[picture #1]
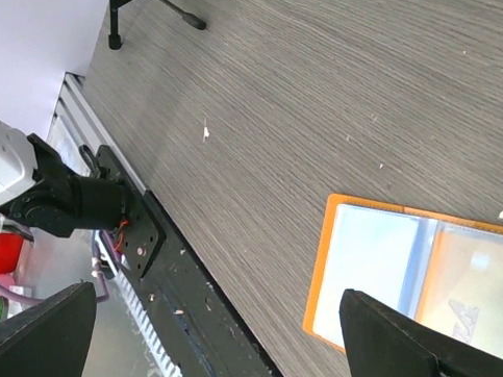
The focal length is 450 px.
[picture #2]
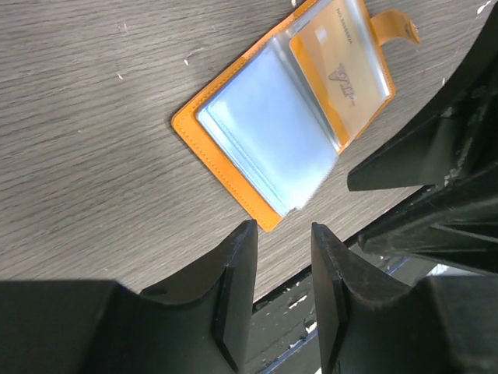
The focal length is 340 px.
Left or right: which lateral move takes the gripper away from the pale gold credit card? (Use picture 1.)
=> left
